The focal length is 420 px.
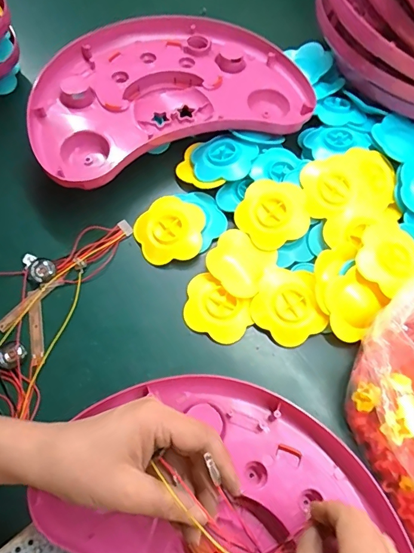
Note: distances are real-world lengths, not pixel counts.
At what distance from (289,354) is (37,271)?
0.28 meters

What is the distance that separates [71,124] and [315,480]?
0.45 metres

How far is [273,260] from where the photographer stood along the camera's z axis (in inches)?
18.38

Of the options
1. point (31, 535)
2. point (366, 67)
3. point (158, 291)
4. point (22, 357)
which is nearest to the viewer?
point (31, 535)

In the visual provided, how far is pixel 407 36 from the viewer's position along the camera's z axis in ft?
1.53

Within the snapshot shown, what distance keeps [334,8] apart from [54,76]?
13.63 inches

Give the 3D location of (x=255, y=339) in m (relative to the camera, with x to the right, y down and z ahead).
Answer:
(0.050, 0.066, 0.438)

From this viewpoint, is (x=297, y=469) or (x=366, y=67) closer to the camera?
(x=297, y=469)

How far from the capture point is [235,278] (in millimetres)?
464

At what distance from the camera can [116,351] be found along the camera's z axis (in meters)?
0.43

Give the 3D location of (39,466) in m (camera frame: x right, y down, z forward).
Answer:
(-0.108, 0.122, 0.271)

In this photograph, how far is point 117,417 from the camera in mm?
286

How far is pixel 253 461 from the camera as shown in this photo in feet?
1.19

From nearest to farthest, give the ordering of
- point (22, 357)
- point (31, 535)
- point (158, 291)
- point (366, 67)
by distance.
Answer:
point (31, 535), point (22, 357), point (158, 291), point (366, 67)

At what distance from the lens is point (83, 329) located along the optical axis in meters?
0.44

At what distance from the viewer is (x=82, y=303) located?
1.469ft

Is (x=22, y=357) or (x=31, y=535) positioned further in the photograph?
(x=22, y=357)

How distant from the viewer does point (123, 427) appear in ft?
0.92

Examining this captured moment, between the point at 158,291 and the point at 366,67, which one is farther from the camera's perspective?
the point at 366,67

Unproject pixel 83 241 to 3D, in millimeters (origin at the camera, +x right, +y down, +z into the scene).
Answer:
(-136, -39, 465)

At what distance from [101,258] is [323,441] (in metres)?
0.29

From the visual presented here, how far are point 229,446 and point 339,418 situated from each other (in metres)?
0.12

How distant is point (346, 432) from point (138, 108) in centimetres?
43.7
